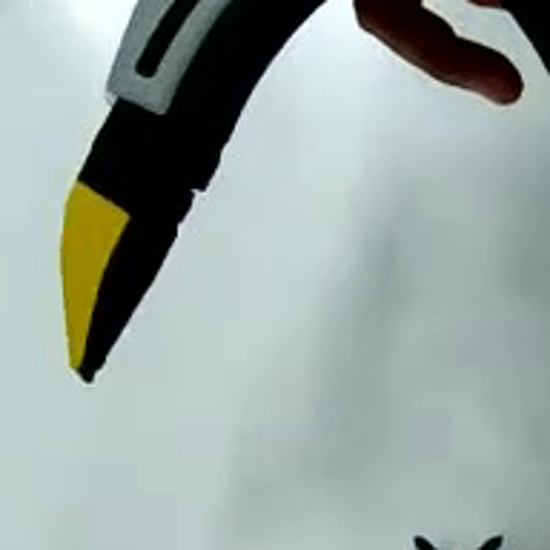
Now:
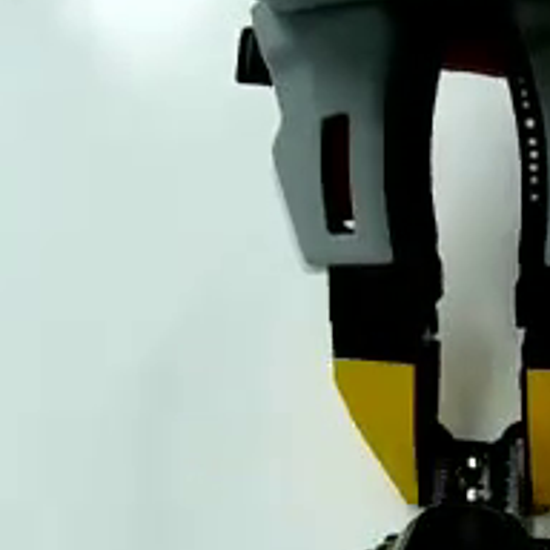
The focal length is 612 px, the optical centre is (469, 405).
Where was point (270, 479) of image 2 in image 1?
[259, 525]
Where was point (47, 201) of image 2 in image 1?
[35, 249]
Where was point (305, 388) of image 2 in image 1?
[290, 439]
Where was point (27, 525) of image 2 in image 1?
out of view
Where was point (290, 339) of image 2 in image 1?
[276, 393]
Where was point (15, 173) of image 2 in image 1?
[3, 218]
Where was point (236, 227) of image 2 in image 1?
[222, 285]
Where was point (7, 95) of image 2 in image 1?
out of view
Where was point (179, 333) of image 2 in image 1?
[168, 385]
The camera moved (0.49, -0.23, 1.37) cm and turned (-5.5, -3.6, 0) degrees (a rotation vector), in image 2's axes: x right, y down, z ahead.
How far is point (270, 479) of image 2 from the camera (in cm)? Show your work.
Match in image 1: (259, 525)
Lens distortion: too large to triangulate
Depth by eye ≈ 17.8 cm
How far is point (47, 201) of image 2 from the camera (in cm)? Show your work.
Match in image 1: (35, 249)
Lens distortion: too large to triangulate
Depth by eye ≈ 25.4 cm
